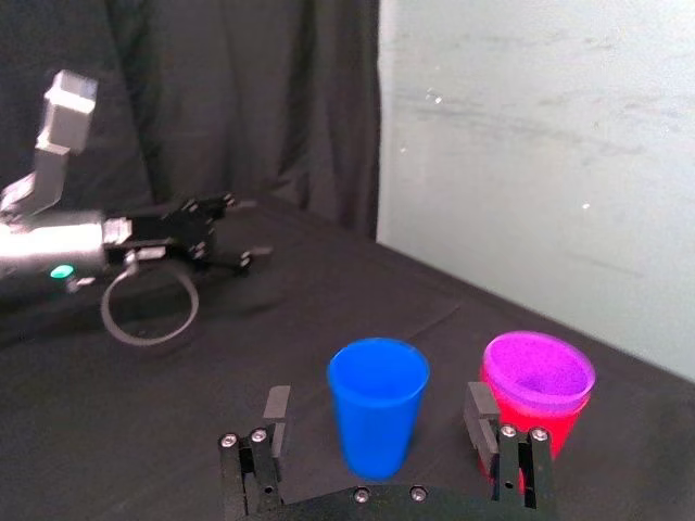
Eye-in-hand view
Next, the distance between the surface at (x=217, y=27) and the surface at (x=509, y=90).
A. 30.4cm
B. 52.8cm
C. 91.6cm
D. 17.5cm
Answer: B
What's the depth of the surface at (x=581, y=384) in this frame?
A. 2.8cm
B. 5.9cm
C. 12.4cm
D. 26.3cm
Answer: D
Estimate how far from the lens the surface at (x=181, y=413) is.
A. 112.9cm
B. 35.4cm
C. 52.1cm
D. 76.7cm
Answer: B
